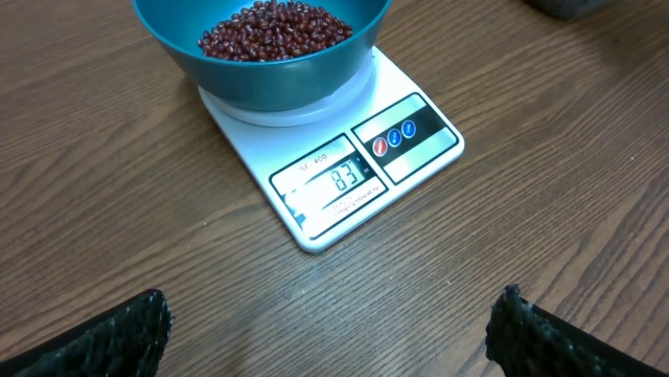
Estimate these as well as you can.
1. what depth is the blue bowl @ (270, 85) at
Tell me briefly.
That's 19.4 centimeters.
2. The gripper must shift which way to line up with the blue bowl, left or right? Tell me briefly.
Easy: left.
3. The scale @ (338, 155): still ahead of the fingertips after they advance 7.6 centimeters in the direction they face?
yes
